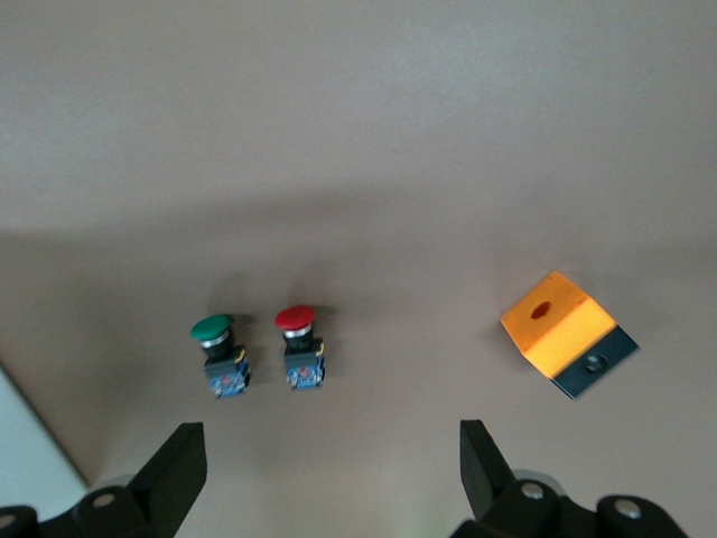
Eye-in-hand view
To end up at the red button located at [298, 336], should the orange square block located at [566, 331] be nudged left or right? left
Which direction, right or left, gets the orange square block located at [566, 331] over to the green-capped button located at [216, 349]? left
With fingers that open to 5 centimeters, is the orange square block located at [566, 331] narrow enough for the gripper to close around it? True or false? false
